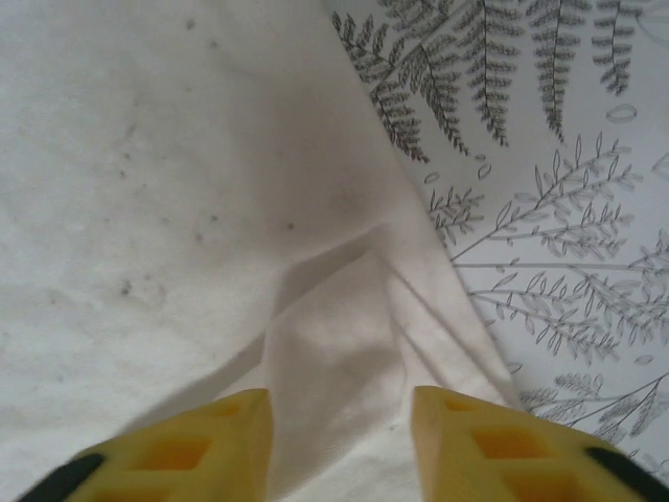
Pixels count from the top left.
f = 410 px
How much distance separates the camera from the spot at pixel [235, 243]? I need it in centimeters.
Somewhere near 13.1 cm.

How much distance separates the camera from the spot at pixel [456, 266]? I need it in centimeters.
Somewhere near 13.3 cm.

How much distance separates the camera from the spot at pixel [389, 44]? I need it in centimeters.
Somewhere near 12.2 cm.

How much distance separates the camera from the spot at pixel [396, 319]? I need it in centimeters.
Somewhere near 13.6 cm.

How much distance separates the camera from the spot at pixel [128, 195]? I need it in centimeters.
Somewhere near 12.8 cm.

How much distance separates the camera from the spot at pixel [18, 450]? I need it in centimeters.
Somewhere near 14.1 cm.

